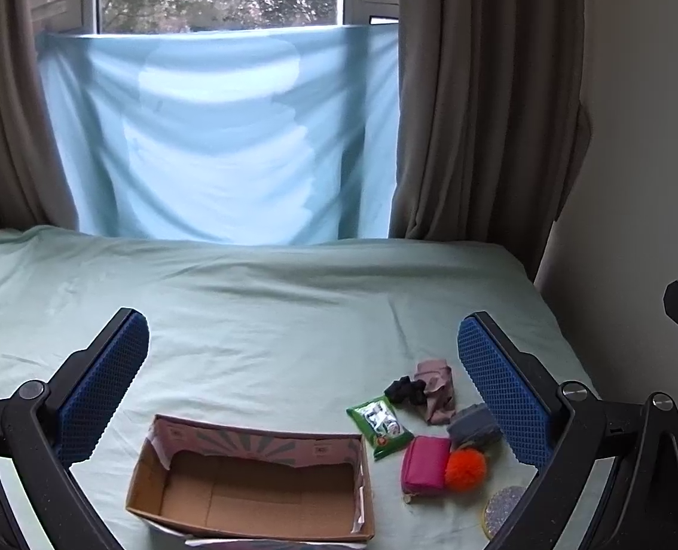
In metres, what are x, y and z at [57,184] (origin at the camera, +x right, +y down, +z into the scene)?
(-0.909, -0.258, 0.893)

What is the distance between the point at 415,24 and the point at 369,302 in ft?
2.15

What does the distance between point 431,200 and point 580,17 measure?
2.196ft

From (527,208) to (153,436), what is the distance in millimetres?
1043

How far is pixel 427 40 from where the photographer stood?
0.67 meters

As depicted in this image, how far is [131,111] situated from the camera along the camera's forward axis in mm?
867

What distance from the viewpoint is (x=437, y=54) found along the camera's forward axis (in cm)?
69.7

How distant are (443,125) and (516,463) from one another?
73.4cm

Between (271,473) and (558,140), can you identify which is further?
(558,140)

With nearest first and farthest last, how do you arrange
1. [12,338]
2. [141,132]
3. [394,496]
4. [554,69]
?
[394,496]
[12,338]
[554,69]
[141,132]

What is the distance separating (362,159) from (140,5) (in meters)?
0.83

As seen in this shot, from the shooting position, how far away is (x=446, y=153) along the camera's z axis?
821 mm

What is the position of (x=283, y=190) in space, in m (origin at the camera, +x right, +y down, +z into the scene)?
(-0.163, -0.249, 1.048)

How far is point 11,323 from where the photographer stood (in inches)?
25.36

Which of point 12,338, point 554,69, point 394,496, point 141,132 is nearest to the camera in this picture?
point 394,496

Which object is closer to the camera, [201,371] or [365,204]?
[201,371]

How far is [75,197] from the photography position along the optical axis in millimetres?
986

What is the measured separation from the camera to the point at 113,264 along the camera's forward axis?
88.0 centimetres

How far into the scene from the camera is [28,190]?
83.8cm

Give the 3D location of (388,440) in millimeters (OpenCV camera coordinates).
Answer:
(86, 277, 559)

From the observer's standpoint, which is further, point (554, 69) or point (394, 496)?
point (554, 69)

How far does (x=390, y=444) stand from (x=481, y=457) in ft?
0.50

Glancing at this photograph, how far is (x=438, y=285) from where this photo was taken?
0.90m
